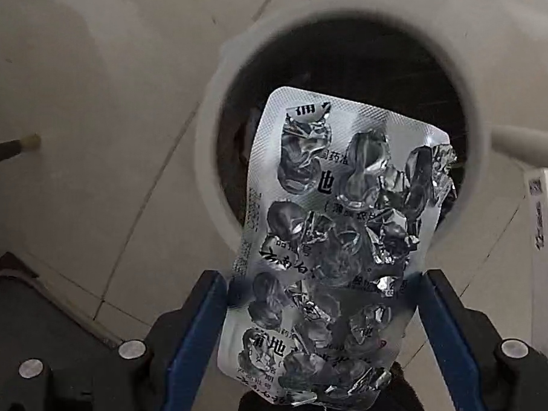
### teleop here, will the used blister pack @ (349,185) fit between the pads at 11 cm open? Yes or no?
Yes

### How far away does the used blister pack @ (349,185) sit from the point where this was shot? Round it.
Roughly 4 in

